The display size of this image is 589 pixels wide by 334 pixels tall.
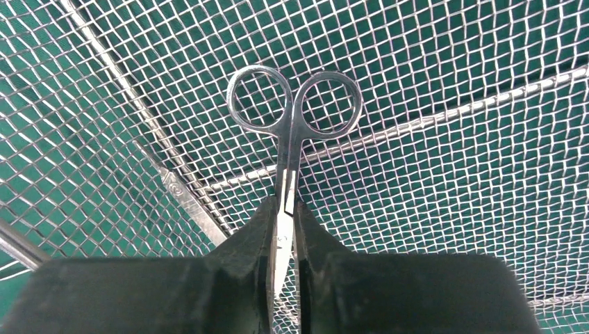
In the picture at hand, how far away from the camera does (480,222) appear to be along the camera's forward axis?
152 mm

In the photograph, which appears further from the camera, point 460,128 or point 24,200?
point 460,128

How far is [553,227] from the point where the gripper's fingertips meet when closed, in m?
0.136

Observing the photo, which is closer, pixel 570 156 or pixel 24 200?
pixel 24 200

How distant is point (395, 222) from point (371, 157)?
4.3 cm

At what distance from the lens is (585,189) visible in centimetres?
13.7

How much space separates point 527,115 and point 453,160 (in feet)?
0.104

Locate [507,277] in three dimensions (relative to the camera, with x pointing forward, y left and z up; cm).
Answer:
(3.3, -2.4, -1.2)

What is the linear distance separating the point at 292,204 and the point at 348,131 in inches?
1.64

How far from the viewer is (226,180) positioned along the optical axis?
0.484 feet

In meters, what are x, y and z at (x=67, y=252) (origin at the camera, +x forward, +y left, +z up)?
(0.098, 0.074, -0.027)

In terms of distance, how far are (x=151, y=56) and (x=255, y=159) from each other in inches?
2.34

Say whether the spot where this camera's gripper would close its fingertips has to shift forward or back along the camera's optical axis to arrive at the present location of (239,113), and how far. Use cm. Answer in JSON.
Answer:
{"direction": "back", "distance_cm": 2.7}

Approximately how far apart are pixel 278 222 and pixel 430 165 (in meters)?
0.074

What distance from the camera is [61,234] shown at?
0.320ft

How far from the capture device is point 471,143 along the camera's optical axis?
0.128 m

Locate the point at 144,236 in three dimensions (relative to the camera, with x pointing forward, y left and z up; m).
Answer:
(0.129, 0.063, -0.029)

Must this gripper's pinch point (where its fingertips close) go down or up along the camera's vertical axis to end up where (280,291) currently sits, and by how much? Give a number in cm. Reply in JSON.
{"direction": "down", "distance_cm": 5.9}

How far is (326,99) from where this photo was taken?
12.1 centimetres

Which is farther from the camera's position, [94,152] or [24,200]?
[94,152]

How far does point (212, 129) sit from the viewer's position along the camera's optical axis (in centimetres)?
13.2

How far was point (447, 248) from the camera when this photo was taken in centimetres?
16.3

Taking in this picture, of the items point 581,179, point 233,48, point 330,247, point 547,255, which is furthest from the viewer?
point 547,255

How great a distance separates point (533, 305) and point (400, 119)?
0.532 ft

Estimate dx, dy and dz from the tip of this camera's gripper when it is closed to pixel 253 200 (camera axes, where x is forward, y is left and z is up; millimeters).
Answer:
(4, 16, 3)

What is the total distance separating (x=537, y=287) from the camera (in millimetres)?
177

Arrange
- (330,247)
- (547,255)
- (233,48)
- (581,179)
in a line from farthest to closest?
(547,255) → (581,179) → (233,48) → (330,247)
